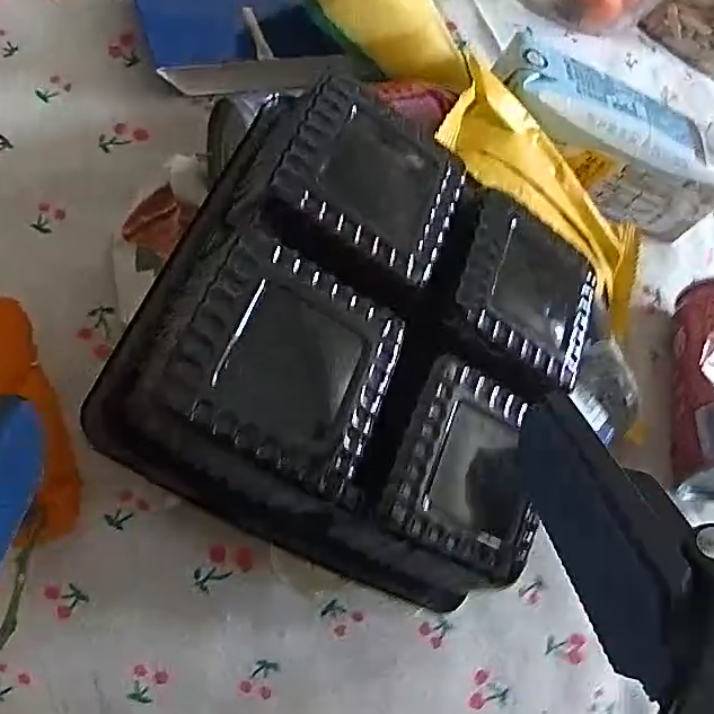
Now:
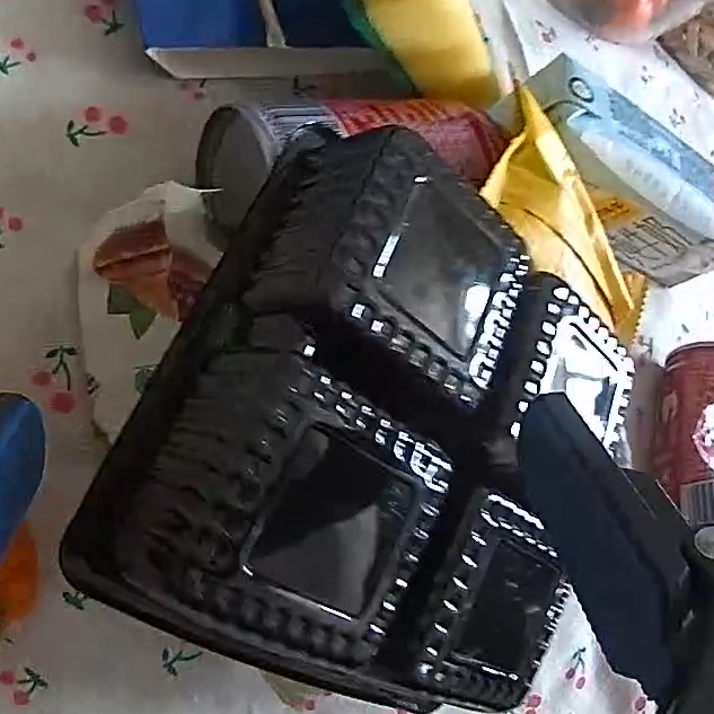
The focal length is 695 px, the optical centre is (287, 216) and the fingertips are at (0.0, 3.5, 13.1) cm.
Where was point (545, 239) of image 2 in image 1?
[499, 172]
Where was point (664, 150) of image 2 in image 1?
[628, 104]
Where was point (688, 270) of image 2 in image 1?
[682, 218]
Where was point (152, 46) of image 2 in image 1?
[161, 67]
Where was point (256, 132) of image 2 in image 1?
[240, 111]
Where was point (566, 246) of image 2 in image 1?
[527, 181]
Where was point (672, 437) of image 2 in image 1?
[684, 368]
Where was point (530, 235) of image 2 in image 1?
[480, 165]
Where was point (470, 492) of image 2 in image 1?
[431, 359]
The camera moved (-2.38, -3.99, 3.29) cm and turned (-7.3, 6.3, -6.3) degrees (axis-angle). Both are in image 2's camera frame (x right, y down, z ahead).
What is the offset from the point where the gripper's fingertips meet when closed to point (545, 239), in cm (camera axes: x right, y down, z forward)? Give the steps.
Same point in image 1: (499, 172)
Lens distortion: small
With the camera's turn undone = (499, 172) rotated by (7.3, -6.3, 6.3) degrees = (429, 104)
Shift in y = 104 - 239 = -135 px
Pixels from centre = 104 - 216 = -112 px
Depth = (focal length * move down - pixels from centre * move ahead) / shift = (695 * (-3.99) - (-112) * 3.29) / (-135) = (-2773.05 - (-368.48)) / (-135) = -2404.57 / (-135) = 17.8 cm
Right of the camera ~ 7.0 cm
Down from the camera ~ 0.6 cm
From the fingertips = (right, down, depth) - fingertips = (7.0, 0.6, 17.8) - (0.0, 3.5, 13.1) = (7.0, -2.9, 4.7) cm
Between the fingers? no
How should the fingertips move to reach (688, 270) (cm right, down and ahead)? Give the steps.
Same point in image 1: (682, 218)
Lens distortion: large, but it mostly cancels out here
With the camera's turn undone = (682, 218) rotated by (7.3, -6.3, 6.3) degrees = (590, 169)
Shift in y = 169 - 270 = -101 px
Pixels from centre = 169 - 216 = -47 px
Depth = (focal length * move down - pixels from centre * move ahead) / shift = (695 * (-3.99) - (-47) * 3.29) / (-101) = (-2773.05 - (-154.63)) / (-101) = -2618.42 / (-101) = 25.9 cm
Right of the camera ~ 17.0 cm
Down from the camera ~ 2.3 cm
From the fingertips = (right, down, depth) - fingertips = (17.0, 2.3, 25.9) - (0.0, 3.5, 13.1) = (17.0, -1.2, 12.8) cm
Between the fingers? no
